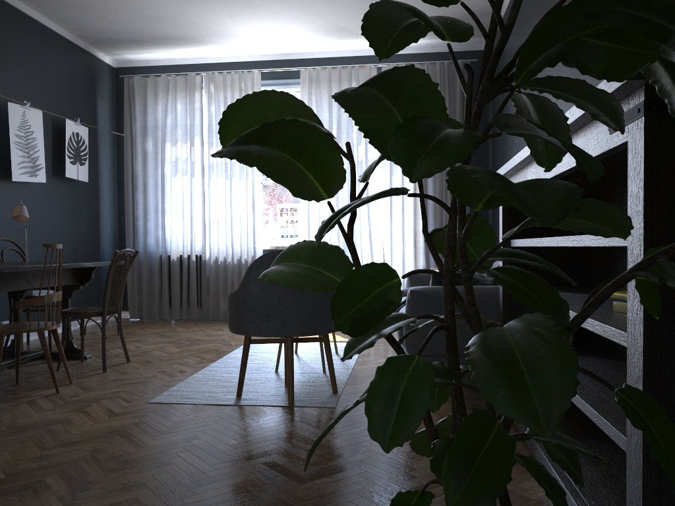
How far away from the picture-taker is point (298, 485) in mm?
2007

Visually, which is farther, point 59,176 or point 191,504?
point 59,176

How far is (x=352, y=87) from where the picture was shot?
0.76 metres

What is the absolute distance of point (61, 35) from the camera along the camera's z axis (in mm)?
5814

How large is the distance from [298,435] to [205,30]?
4675 millimetres

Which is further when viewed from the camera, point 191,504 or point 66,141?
point 66,141

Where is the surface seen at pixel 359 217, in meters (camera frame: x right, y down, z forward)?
(0.24, -0.48, 6.34)

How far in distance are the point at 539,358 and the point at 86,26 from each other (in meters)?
6.24

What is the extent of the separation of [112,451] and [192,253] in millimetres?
4380

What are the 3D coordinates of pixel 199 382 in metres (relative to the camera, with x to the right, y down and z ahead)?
(-0.84, 0.73, 3.54)

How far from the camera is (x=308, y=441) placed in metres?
2.45

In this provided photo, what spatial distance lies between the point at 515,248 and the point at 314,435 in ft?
4.44

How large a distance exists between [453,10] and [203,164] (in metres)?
3.07

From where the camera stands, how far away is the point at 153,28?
5796mm

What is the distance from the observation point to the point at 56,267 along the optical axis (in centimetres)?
337

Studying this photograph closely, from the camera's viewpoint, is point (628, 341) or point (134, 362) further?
point (134, 362)

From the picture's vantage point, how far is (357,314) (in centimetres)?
85

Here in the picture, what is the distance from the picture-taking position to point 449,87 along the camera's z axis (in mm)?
6193

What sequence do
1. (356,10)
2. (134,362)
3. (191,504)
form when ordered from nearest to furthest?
(191,504)
(134,362)
(356,10)

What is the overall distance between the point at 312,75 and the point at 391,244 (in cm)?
204

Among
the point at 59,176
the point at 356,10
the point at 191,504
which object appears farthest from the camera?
the point at 59,176

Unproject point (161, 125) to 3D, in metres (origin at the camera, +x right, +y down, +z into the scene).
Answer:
(-1.99, -1.55, 6.61)

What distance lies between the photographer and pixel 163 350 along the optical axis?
4699 mm
